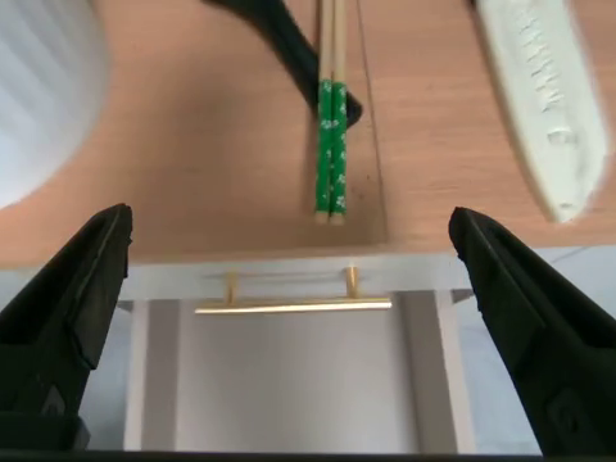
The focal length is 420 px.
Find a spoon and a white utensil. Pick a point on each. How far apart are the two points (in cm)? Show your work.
Spoon: pixel (288, 49), depth: about 24.4 cm
White utensil: pixel (547, 103), depth: about 23.0 cm
Offset in the image plane: about 14.8 cm
Depth offset = 24.4 - 23.0 = 1.4 cm
Straight-line distance = sqrt(offset in the image plane^2 + depth offset^2) = sqrt(14.8^2 + 1.4^2) = 14.9 cm
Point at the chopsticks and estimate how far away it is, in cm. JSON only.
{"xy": [330, 141], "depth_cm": 22.4}
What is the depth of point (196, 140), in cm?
24.4
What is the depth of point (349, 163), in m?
0.23
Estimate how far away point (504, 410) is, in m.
0.86
